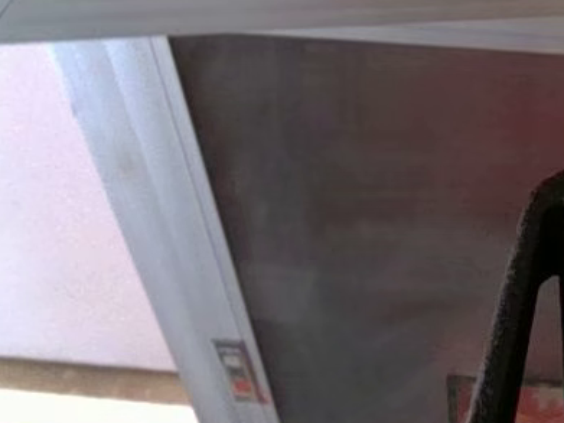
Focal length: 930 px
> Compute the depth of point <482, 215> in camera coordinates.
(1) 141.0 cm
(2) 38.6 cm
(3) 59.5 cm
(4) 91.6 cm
3
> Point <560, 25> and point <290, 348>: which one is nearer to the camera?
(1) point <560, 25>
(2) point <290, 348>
1
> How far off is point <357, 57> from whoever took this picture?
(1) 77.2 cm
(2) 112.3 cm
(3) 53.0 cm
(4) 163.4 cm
3
